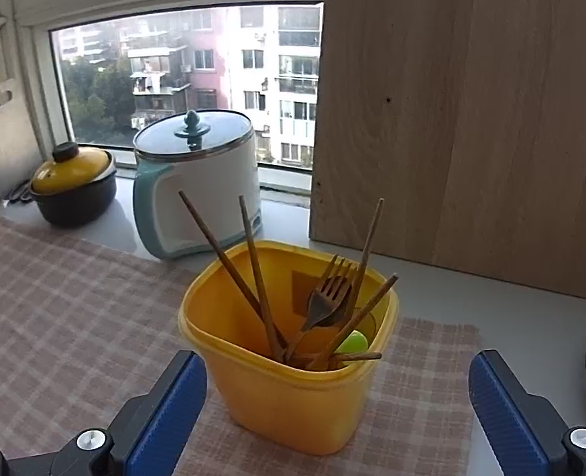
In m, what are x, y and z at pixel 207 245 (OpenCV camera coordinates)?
(-0.117, 0.010, 0.554)

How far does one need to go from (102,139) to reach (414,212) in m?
0.695

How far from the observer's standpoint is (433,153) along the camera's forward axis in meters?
0.463

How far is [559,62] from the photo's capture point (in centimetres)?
35.6

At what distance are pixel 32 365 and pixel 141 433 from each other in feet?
1.429

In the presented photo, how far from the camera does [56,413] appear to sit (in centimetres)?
35.1

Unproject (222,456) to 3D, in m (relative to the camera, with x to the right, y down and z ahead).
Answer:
(-0.066, 0.191, 0.324)

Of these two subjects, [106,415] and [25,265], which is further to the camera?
[25,265]

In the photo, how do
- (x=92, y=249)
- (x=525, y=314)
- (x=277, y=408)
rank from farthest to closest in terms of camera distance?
(x=92, y=249)
(x=525, y=314)
(x=277, y=408)

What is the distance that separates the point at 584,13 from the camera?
317 mm

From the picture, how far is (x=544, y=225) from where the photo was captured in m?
0.440

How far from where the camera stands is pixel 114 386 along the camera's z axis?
38.4cm

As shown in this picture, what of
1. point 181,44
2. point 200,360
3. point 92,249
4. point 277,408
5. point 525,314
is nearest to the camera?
point 200,360

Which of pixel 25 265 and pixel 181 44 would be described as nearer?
pixel 25 265

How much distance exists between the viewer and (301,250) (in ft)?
1.101

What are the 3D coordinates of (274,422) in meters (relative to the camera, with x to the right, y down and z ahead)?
(-0.017, 0.143, 0.300)

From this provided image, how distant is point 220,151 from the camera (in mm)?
490

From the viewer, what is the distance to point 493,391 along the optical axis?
9.4cm

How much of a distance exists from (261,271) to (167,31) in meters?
0.525

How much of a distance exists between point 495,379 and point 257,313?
0.263 m

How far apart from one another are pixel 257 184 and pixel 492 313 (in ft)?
1.176

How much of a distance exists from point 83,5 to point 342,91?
0.513m

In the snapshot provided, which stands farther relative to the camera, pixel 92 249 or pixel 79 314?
pixel 92 249
